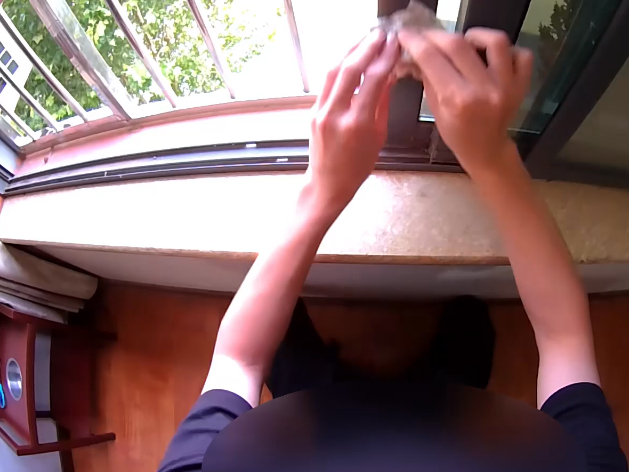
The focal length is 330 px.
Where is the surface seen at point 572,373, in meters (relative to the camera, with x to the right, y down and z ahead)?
(0.259, 0.146, 0.236)

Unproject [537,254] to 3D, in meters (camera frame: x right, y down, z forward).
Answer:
(0.234, 0.020, 0.287)

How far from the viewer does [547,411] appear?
221 millimetres

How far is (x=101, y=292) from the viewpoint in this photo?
1030 mm

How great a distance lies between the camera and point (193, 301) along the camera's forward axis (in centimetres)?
109.6

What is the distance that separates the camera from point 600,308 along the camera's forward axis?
0.718 metres

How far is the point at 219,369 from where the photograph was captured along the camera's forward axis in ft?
1.146

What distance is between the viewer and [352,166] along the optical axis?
0.315 m

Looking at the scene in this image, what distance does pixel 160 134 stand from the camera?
1.898ft

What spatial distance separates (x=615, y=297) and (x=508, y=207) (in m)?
0.898

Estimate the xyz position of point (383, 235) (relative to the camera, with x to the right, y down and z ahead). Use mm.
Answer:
(89, -1, 417)

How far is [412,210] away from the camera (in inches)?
16.65

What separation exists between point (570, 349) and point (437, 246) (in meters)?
0.213

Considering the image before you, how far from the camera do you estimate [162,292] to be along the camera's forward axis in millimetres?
1073
